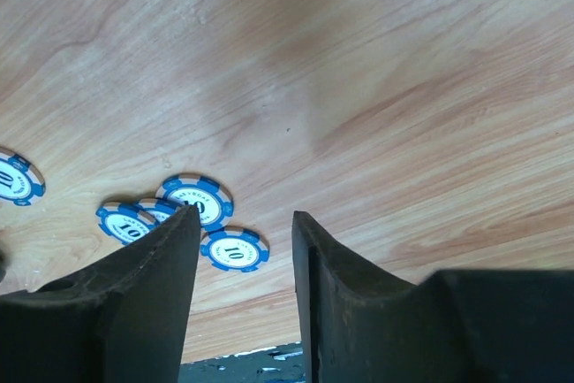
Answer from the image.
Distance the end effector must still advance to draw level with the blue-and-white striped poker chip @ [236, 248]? 0.020 metres
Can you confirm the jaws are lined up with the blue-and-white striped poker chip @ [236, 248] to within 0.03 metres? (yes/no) No
